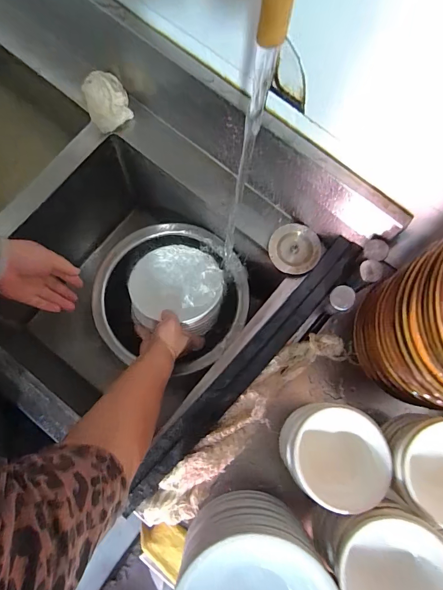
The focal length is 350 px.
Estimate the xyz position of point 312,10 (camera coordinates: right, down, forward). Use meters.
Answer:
(0.089, -0.280, 0.401)

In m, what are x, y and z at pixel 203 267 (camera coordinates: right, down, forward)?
(-0.040, -0.041, 0.690)

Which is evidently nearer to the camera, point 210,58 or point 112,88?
point 210,58

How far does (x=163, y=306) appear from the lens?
0.665 metres

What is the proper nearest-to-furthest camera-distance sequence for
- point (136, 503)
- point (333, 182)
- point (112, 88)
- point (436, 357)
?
1. point (436, 357)
2. point (136, 503)
3. point (333, 182)
4. point (112, 88)

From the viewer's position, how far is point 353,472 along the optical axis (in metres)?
0.382

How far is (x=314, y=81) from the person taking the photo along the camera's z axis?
1.487 feet

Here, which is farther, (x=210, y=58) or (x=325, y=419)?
(x=210, y=58)

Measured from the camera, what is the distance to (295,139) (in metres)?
0.506

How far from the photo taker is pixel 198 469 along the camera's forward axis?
18.31 inches

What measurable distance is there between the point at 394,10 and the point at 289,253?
307 millimetres

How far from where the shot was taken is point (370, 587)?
326mm

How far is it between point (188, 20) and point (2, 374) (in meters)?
0.574

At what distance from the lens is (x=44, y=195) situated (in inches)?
24.18

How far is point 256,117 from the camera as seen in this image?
0.509 metres

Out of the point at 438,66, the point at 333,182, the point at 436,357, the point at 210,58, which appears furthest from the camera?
the point at 210,58

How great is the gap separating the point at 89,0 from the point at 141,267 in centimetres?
41.3

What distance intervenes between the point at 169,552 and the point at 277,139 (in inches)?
23.44

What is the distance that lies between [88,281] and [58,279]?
283 mm

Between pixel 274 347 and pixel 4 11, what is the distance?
790mm

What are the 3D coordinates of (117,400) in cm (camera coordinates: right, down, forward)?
(-14.6, 15.2, 46.2)

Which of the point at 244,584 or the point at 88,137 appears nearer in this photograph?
the point at 244,584

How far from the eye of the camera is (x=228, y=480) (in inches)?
19.43
